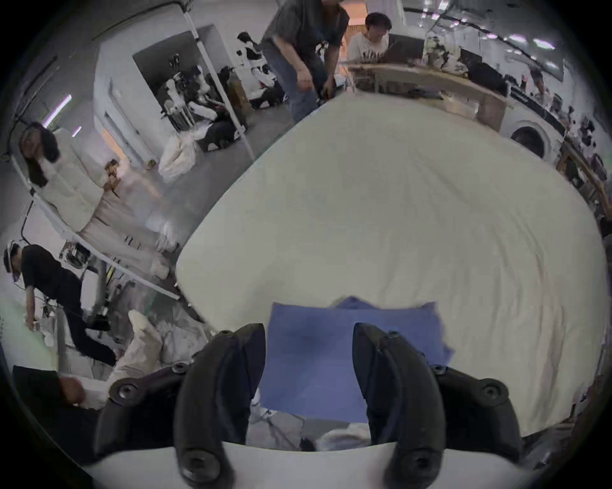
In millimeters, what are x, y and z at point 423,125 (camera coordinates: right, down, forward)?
(412, -422, 461)

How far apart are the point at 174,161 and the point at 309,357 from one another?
3053mm

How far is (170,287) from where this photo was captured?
1070 millimetres

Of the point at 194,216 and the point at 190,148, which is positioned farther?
the point at 190,148

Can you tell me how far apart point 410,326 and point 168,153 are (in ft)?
11.002

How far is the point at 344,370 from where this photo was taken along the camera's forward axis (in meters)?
0.200

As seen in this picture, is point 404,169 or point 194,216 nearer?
point 404,169

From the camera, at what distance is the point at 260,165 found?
0.462 meters

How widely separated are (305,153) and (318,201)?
0.184 metres

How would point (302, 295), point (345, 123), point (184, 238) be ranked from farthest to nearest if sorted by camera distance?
point (184, 238)
point (345, 123)
point (302, 295)

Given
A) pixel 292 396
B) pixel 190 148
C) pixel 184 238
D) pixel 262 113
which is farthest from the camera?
pixel 262 113

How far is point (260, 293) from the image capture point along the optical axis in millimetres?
289

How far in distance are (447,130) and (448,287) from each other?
0.606 metres

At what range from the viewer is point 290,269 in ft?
0.980

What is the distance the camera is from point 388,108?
568mm

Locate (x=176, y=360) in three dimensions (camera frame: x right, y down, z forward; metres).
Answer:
(-0.845, 0.748, 0.820)

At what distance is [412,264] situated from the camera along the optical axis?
0.837 feet

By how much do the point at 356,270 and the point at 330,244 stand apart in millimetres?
64

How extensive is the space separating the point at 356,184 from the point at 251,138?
7.322 feet

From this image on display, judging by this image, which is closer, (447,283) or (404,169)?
(447,283)

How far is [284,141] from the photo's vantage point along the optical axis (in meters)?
0.513

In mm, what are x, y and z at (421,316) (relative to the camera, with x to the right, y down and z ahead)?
(163, 102, 212)

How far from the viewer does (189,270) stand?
0.344 m
